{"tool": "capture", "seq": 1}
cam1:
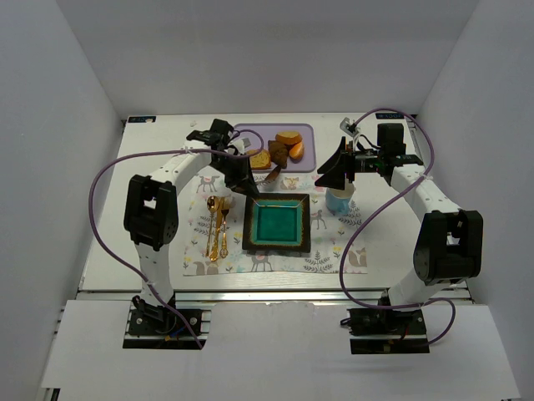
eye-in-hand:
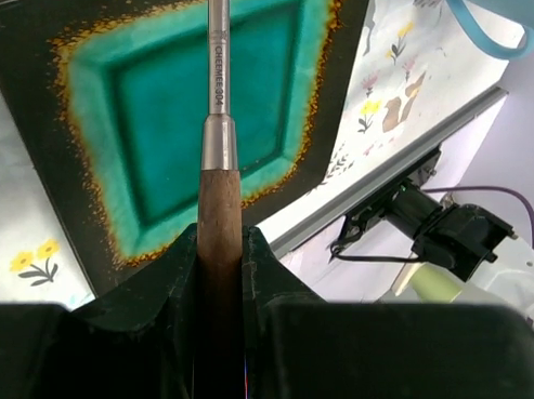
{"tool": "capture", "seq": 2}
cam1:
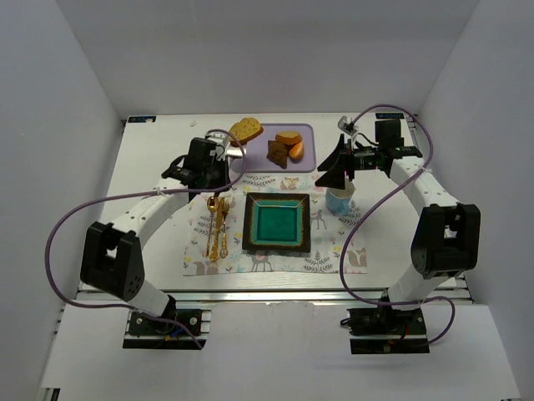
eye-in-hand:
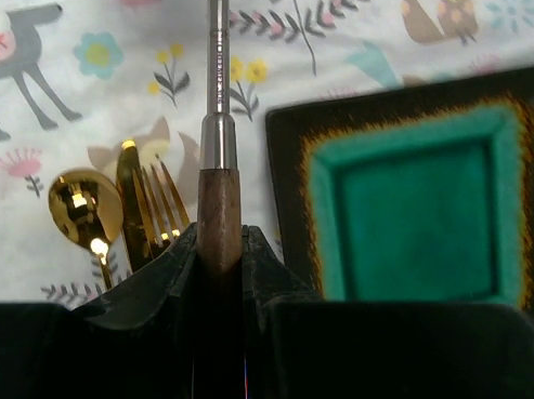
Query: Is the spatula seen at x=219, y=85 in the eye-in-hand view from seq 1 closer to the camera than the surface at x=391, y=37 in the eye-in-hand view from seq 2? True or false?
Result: true
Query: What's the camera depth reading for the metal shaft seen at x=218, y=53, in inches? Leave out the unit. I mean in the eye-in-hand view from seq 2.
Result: 4.5
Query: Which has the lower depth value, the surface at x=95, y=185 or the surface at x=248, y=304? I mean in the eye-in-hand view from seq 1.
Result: surface at x=248, y=304
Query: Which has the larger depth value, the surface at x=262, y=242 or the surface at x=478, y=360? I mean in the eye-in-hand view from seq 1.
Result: surface at x=262, y=242
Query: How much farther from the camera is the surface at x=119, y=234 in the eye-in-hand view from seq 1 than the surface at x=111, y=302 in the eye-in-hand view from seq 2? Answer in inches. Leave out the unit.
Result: 6.7
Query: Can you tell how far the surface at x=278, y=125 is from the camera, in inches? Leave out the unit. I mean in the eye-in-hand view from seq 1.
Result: 11.9
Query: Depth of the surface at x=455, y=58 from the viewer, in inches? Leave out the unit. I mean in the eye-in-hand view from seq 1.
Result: 18.5
